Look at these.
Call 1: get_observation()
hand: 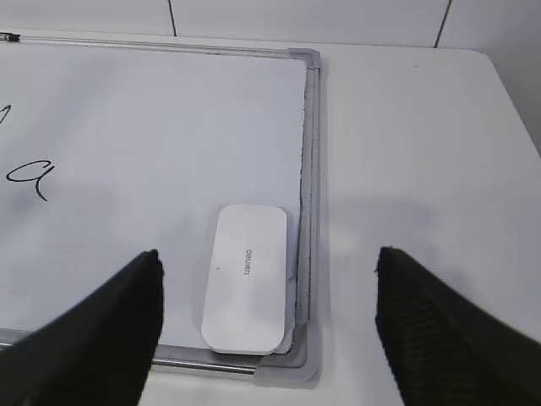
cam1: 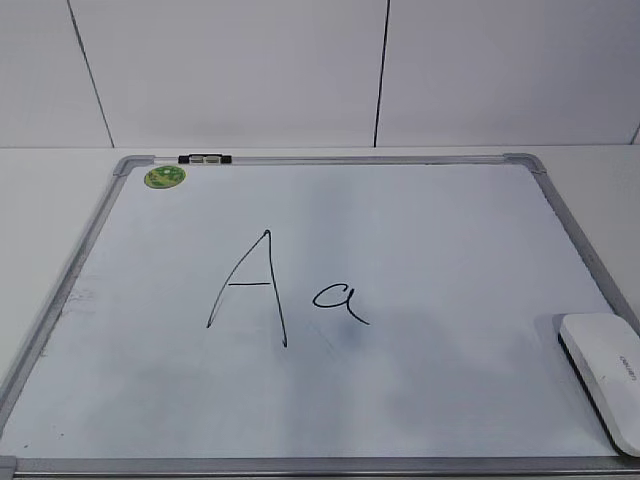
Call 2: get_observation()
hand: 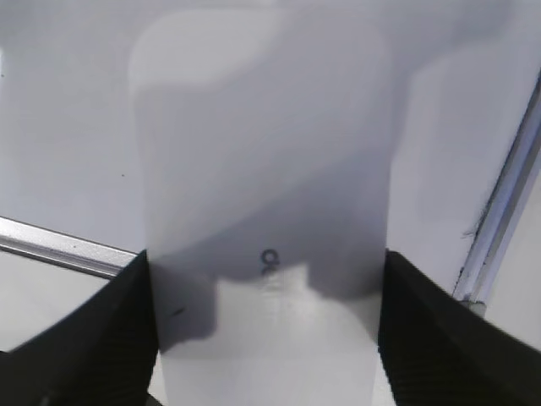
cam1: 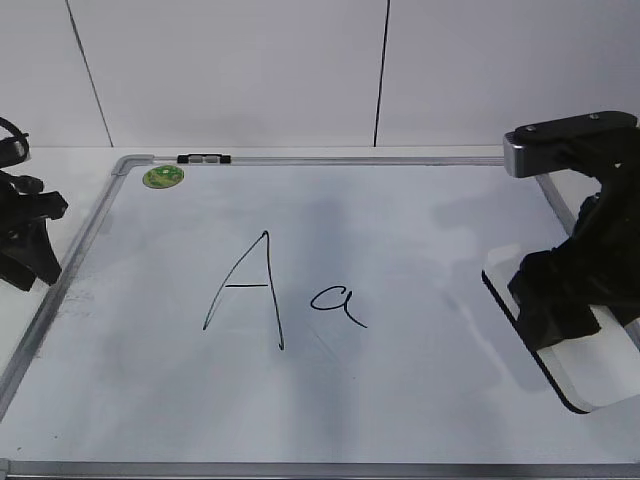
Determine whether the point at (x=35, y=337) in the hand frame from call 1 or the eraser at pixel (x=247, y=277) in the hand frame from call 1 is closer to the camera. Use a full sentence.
Of the two, the point at (x=35, y=337) in the hand frame from call 1 and the eraser at pixel (x=247, y=277) in the hand frame from call 1, the one nearest the camera is the point at (x=35, y=337) in the hand frame from call 1.
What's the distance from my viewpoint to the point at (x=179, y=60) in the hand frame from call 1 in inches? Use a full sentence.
Looking through the camera, the point at (x=179, y=60) in the hand frame from call 1 is about 23.3 inches away.
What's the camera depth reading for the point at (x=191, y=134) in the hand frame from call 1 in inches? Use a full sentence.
The distance from the camera to the point at (x=191, y=134) in the hand frame from call 1 is 19.1 inches.
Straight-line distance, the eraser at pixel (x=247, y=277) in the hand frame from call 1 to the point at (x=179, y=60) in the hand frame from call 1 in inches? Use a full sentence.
A string stretched from the eraser at pixel (x=247, y=277) in the hand frame from call 1 to the point at (x=179, y=60) in the hand frame from call 1 would measure 14.6 inches.
